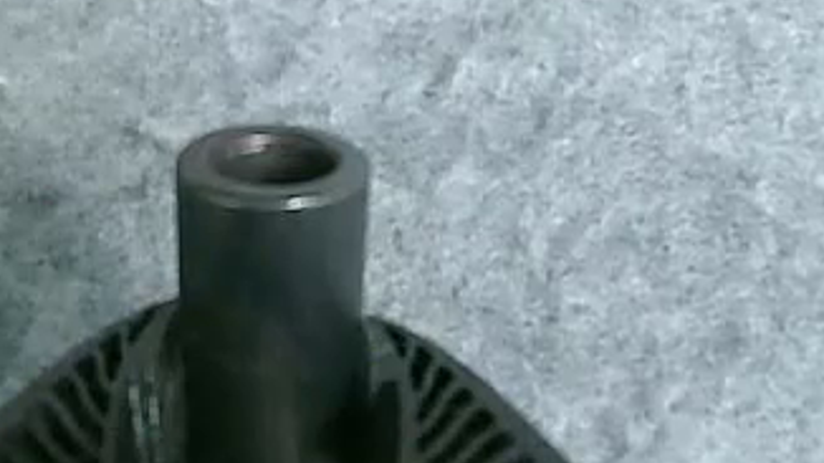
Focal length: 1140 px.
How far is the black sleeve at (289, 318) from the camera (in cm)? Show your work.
Actual size ≈ 1.9 cm
Endpoints: (183, 318), (362, 318)
Size in pixels = 362 − 183 = 179 px
Depth = focal length × actual size ÷ size in pixels = 1140 × 1.9 ÷ 179 = 12.1 cm
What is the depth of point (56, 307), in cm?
17.8
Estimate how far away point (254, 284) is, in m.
0.112
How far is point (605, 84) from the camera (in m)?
0.206
